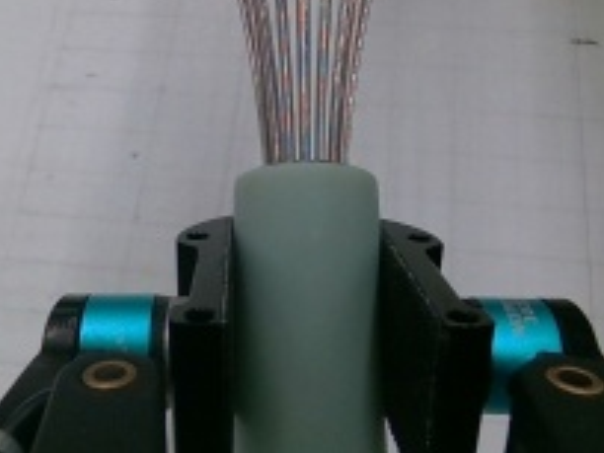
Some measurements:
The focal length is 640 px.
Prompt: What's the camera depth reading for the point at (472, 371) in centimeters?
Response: 6.9 cm.

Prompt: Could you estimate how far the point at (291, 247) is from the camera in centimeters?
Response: 8.1 cm.

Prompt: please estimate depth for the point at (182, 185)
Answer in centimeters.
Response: 24.9 cm.

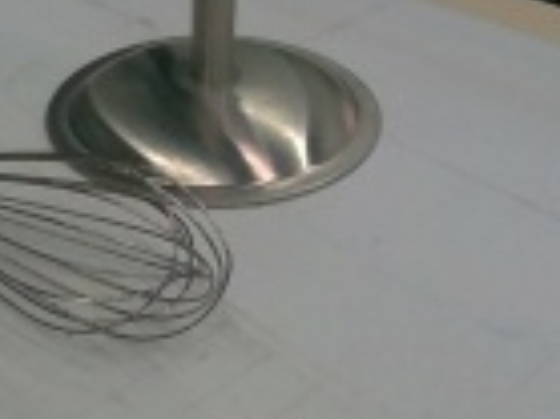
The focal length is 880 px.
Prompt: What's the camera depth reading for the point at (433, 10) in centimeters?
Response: 50.1 cm.

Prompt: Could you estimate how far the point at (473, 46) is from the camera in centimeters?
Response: 46.9 cm.

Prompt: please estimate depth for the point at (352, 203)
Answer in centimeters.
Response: 35.1 cm.

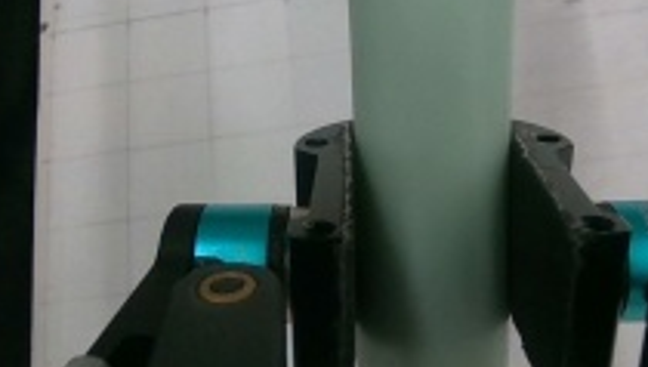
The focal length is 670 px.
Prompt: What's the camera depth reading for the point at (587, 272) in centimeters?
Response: 6.8 cm.

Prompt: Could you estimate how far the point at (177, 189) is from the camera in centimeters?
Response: 18.2 cm.

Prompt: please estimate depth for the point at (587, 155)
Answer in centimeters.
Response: 16.6 cm.

